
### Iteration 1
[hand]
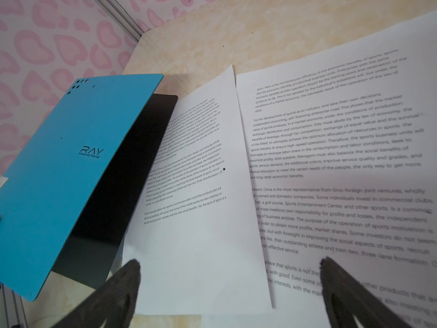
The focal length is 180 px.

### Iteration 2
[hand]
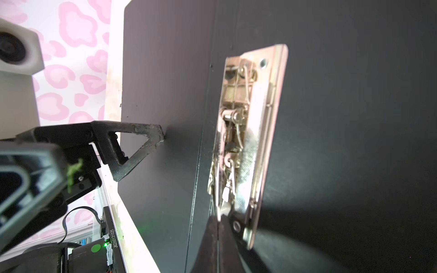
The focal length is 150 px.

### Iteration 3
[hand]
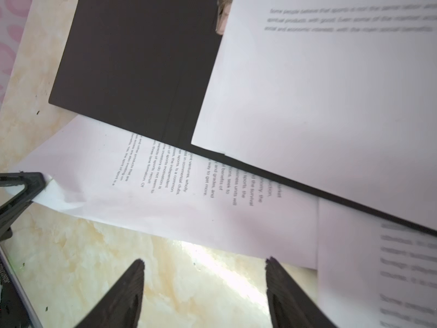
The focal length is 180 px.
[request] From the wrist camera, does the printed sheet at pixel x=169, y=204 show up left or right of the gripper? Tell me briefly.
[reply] Easy: left.
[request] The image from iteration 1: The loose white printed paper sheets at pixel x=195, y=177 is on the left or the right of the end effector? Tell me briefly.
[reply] Left, that's it.
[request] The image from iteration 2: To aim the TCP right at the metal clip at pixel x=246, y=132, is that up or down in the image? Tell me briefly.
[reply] Looks like up.
